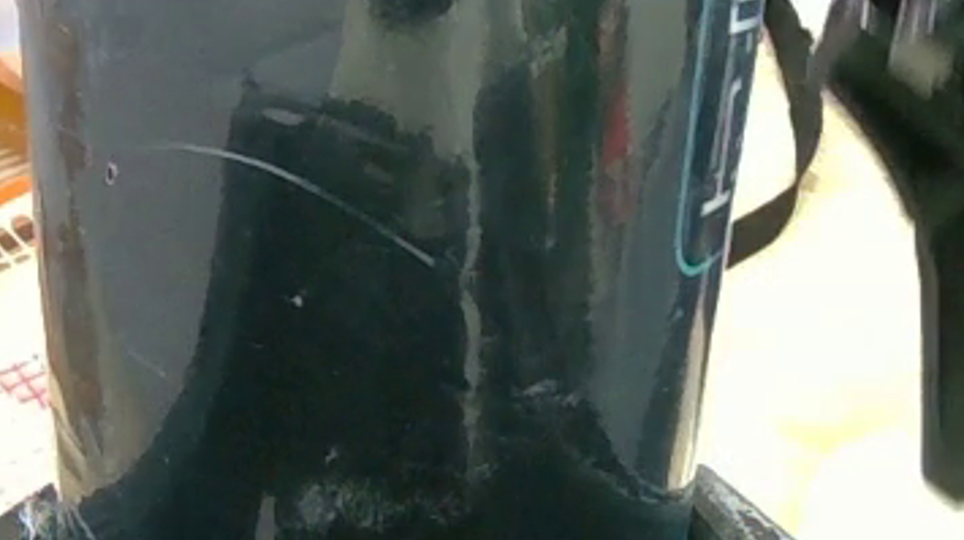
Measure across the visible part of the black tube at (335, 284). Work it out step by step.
Real size ≈ 5.7 cm
Endpoints: (47, 284), (715, 284)
Apparent size = 715 - 47 = 668 px
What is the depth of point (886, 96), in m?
0.218
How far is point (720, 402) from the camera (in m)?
0.423
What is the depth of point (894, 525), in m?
0.375
